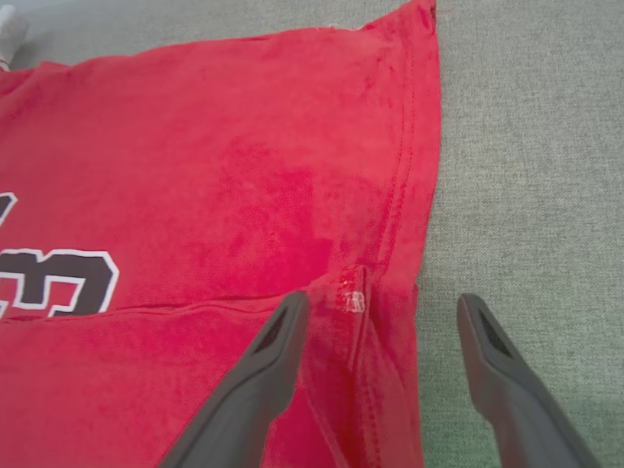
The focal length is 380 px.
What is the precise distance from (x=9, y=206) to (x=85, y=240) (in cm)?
6.2

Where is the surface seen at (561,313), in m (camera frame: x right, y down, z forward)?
(0.091, 0.030, 0.124)

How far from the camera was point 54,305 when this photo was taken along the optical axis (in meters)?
0.186

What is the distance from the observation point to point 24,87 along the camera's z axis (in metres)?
0.250

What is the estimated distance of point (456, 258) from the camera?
0.472 ft

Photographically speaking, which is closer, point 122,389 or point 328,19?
point 122,389

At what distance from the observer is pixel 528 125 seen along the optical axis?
158 mm

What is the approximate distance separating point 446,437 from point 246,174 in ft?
0.452

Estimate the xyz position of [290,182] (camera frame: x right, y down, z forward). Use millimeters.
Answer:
(-9, -23, 173)

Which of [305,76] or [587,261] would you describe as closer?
[587,261]

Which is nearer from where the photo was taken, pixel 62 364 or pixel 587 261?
pixel 587 261

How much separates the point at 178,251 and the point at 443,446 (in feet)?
0.438

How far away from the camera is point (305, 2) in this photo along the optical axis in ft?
0.802

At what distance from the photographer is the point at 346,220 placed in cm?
15.7

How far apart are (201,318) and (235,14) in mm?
205

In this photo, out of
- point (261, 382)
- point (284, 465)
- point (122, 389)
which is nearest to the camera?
point (261, 382)

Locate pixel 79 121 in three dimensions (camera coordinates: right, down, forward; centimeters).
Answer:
(-12.8, -6.3, 23.1)

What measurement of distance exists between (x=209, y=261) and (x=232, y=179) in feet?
0.133

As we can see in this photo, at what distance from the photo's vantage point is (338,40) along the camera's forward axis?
0.674ft

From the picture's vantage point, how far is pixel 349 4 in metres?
0.232

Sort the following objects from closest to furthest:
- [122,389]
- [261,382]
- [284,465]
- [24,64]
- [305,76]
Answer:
1. [261,382]
2. [284,465]
3. [122,389]
4. [305,76]
5. [24,64]

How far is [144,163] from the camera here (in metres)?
0.204
